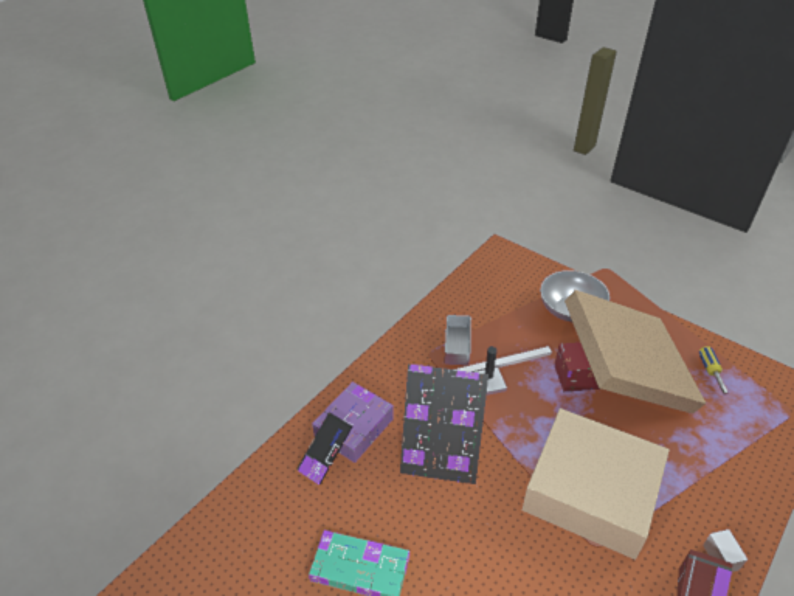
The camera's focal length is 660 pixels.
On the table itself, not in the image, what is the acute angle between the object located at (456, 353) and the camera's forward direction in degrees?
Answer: 6°
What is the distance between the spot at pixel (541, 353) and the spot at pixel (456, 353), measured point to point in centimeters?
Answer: 14.3 centimetres
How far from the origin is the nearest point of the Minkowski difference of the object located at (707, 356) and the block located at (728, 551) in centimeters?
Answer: 24.0 centimetres
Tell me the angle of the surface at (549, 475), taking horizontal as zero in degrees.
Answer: 0°
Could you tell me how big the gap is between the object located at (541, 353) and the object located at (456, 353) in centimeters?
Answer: 0.8 centimetres
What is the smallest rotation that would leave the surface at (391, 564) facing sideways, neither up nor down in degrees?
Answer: 90°
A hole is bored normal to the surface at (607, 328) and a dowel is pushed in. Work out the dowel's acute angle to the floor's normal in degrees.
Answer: 27°
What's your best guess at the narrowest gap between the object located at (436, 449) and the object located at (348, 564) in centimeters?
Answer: 11.5 centimetres
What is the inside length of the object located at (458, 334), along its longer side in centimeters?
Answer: 8.2 centimetres
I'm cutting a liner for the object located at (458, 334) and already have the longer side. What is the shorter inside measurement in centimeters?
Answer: 3.7 centimetres
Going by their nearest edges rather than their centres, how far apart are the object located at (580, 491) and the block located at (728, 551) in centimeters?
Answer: 7.3 centimetres
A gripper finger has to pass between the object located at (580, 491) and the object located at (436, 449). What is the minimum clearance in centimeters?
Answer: 7.0 centimetres
